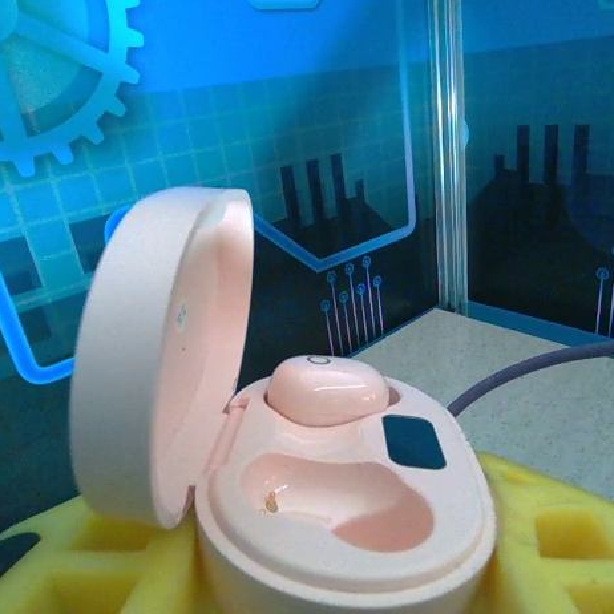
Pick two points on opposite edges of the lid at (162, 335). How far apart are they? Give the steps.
Actual size: about 3.7 cm
Edge pixels: (126, 516), (192, 188)
Apparent size = sqrt((192 - 126)^2 + (516 - 188)^2) = 335 px
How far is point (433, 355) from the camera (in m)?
0.765
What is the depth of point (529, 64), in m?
0.715
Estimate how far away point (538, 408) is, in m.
0.620
